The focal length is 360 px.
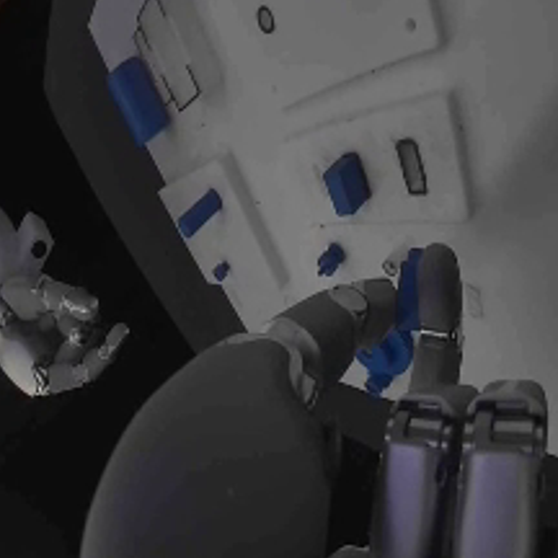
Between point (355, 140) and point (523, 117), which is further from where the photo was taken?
point (355, 140)

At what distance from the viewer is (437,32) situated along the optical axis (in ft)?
0.395

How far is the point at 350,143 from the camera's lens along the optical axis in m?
0.181

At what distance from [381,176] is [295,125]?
65 millimetres

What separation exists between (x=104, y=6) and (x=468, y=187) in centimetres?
34.8

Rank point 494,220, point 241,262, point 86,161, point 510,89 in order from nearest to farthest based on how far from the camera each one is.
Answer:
point 510,89
point 494,220
point 241,262
point 86,161

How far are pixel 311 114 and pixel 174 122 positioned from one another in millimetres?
168

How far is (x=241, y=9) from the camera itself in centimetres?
18.5

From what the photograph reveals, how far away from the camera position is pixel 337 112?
0.615ft

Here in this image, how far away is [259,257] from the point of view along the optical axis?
12.14 inches

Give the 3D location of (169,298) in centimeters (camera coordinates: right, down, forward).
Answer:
(-21.9, 2.7, 69.8)

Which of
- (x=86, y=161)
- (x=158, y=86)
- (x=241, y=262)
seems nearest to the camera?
(x=158, y=86)

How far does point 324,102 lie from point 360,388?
236 millimetres

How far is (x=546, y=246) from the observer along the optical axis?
132 millimetres

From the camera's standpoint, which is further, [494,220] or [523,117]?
[494,220]

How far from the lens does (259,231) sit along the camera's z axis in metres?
0.300

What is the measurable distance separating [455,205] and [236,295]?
12.49 inches

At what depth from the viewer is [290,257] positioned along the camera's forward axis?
30.2cm

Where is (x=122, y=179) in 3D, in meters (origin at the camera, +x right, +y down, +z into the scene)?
(-0.241, -0.125, 0.522)

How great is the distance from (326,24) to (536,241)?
128 mm

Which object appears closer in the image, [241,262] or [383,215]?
[383,215]

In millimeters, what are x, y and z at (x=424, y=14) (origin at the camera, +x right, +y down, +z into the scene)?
(52, -86, 119)

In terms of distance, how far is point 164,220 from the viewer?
488 millimetres
